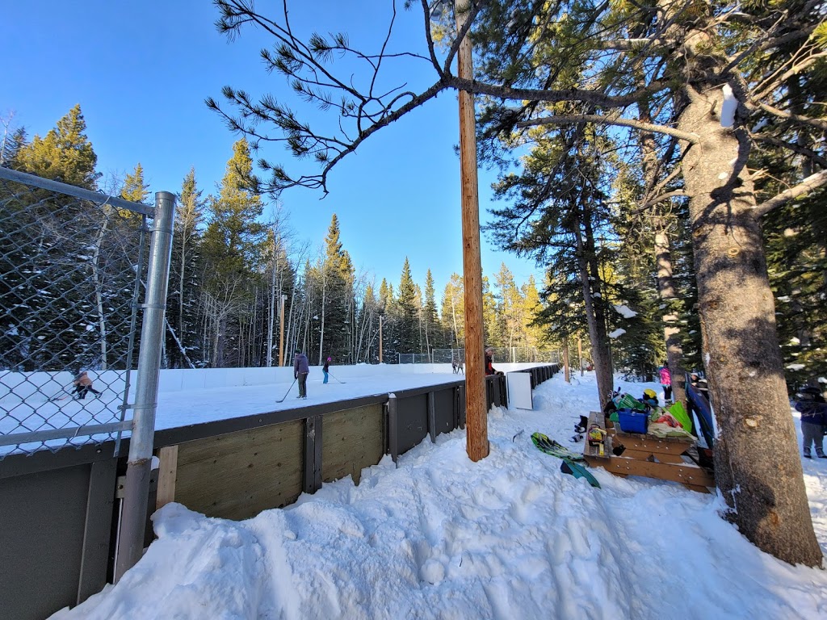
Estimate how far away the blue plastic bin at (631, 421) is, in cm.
431.6
